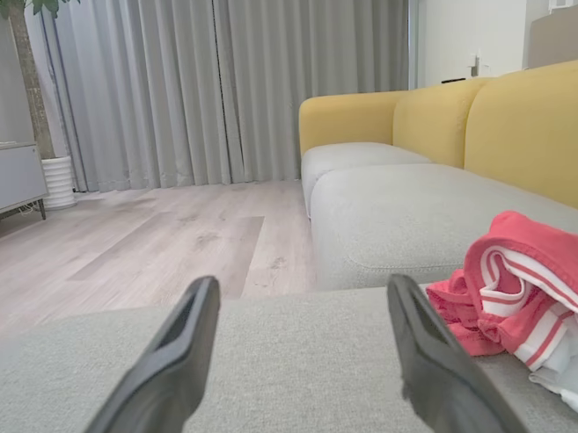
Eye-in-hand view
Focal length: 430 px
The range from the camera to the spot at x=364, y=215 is 0.94 m.
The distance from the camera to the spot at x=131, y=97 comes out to 3.67 m.
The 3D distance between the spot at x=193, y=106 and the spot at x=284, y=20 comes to 1.01 m.
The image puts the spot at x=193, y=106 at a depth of 3.69 m.
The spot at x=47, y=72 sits 3.57 m from the camera.
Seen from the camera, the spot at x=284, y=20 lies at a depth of 3.57 m.
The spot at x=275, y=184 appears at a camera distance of 3.57 m.
